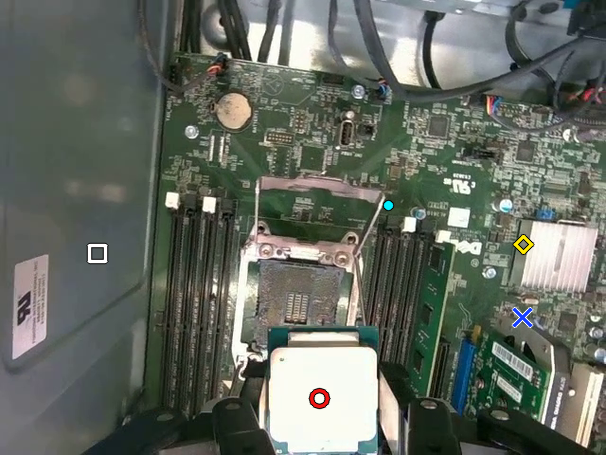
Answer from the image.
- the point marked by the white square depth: 160 mm
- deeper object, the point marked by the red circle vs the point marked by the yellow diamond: The point marked by the yellow diamond
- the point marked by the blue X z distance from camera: 249 mm
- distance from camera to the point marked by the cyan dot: 234 mm
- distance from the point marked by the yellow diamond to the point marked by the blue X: 52 mm
